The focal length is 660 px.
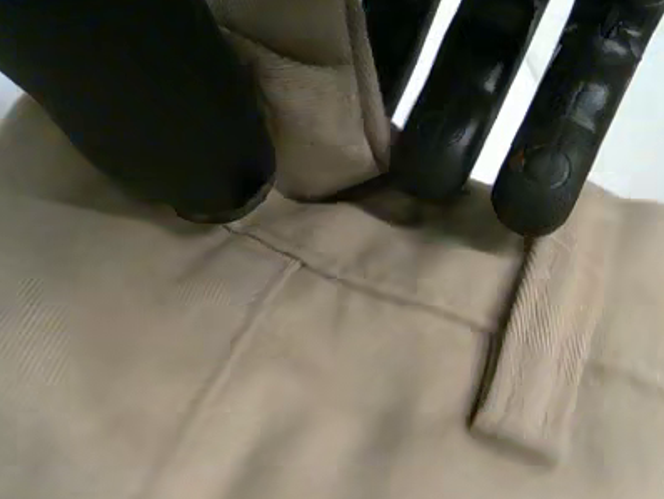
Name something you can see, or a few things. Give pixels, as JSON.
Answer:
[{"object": "pants", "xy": [222, 459]}]

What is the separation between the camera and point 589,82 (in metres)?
0.113

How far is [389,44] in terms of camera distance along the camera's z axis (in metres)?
0.135

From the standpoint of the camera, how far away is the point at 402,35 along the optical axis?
13.6 cm

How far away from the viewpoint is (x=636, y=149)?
0.765 m

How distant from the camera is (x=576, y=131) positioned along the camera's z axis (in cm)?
11.4

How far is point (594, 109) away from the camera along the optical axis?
114 millimetres

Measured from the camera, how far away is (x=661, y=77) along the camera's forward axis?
2.222 ft

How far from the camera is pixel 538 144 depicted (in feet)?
0.379
